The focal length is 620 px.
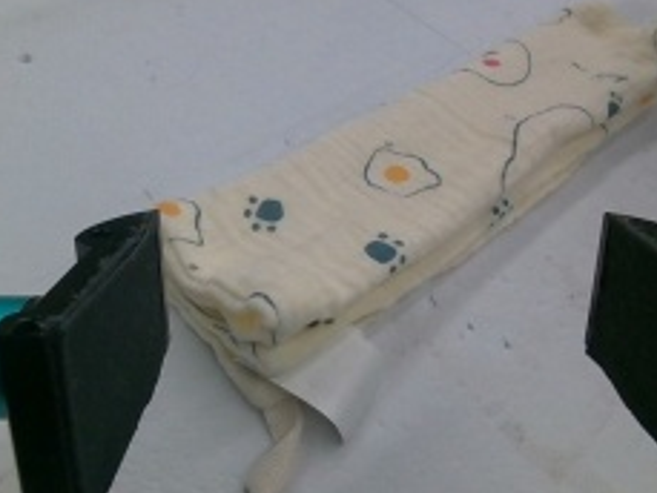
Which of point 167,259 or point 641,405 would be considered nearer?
point 641,405

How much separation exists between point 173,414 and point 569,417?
0.432 feet

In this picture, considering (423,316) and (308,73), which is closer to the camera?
(423,316)

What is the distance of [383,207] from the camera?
8.91 inches

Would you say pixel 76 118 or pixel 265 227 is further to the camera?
pixel 76 118

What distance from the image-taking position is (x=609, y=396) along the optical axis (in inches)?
8.73

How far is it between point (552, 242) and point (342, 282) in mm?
113

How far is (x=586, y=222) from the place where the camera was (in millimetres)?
273

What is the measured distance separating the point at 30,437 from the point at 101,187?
0.617 feet

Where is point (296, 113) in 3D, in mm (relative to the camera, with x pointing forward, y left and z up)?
(287, 15, 62)

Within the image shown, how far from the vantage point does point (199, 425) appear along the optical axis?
0.193 meters

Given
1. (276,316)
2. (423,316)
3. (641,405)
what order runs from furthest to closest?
(423,316), (276,316), (641,405)

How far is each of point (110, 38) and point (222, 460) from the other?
0.700 ft

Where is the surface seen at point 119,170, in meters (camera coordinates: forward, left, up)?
(0.250, 0.085, 0.031)

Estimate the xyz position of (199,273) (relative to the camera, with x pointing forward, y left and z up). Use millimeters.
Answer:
(196, 41, -8)

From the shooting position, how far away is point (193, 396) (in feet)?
0.650

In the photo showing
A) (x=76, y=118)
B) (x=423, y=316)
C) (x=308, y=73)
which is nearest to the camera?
(x=423, y=316)

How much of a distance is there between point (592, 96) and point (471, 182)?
0.312ft

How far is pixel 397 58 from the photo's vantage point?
1.067 feet

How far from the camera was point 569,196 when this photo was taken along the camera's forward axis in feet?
0.923

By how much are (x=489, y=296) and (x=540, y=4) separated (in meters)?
0.234

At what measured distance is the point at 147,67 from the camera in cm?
29.1

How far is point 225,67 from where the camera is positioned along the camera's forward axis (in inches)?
11.79
